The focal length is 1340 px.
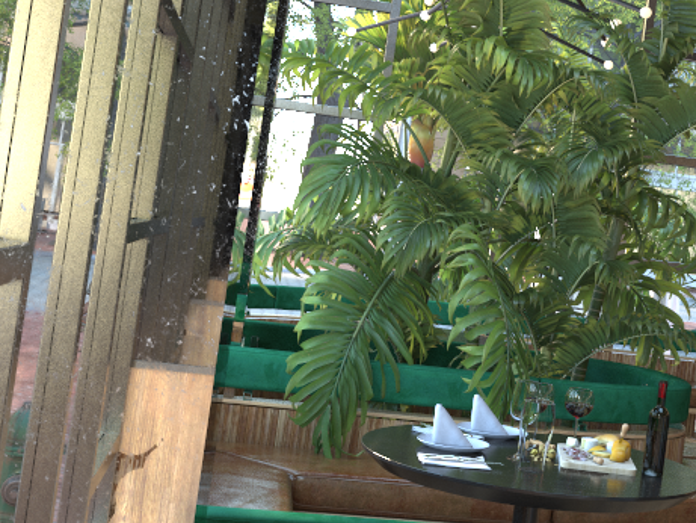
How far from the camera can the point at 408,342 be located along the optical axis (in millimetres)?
6672

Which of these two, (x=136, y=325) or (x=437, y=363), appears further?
(x=437, y=363)

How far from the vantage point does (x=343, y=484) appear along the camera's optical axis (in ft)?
16.9

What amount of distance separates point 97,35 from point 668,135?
16.4ft

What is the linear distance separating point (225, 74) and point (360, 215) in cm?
404

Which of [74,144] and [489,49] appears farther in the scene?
[489,49]

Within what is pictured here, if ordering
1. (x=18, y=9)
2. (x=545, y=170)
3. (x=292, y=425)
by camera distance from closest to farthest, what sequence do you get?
(x=18, y=9)
(x=292, y=425)
(x=545, y=170)

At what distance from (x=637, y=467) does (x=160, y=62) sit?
9.84 feet

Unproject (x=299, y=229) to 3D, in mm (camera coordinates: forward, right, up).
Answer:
(7080, -241, 171)

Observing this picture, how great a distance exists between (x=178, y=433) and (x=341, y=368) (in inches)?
149

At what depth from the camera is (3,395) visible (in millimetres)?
1703

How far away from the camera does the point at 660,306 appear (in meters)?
6.96

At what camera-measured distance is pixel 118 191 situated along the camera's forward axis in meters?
1.70

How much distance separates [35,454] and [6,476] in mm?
41

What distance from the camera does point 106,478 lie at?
1714mm

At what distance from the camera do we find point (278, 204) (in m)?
9.94

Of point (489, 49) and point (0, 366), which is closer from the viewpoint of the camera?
point (0, 366)

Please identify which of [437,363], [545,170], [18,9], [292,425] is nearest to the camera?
[18,9]

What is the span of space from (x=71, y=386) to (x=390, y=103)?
4262mm

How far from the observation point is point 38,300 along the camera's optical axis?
1.70 m

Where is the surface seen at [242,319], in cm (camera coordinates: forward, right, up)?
(571, -42, -24)

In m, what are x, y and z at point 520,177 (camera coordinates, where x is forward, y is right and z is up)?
(5.60, 0.72, 0.35)

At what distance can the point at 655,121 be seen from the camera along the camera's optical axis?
20.8 feet
